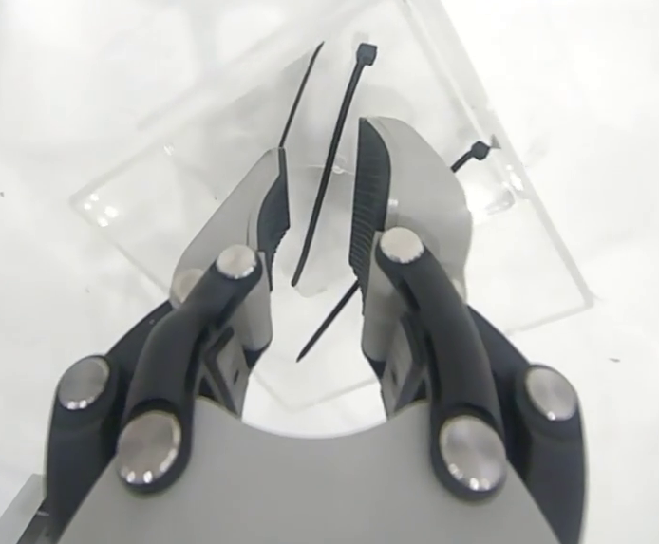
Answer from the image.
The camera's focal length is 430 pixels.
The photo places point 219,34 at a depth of 10.5 cm.
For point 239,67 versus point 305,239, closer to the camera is point 239,67.
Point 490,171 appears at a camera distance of 13.4 cm.
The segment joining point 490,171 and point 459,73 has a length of 3.5 cm.
